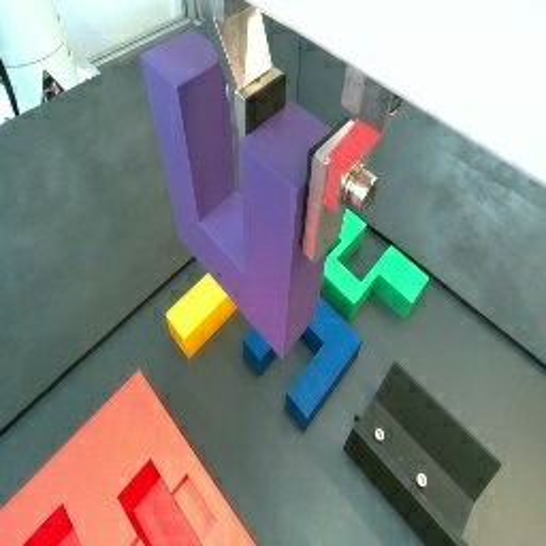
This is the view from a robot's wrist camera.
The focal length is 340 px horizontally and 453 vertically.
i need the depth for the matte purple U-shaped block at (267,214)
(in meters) 0.150m
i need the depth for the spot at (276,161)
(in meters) 0.136m
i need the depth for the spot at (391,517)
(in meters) 0.330m
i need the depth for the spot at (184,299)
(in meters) 0.403m
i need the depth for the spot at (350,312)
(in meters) 0.427m
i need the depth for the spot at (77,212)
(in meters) 0.392m
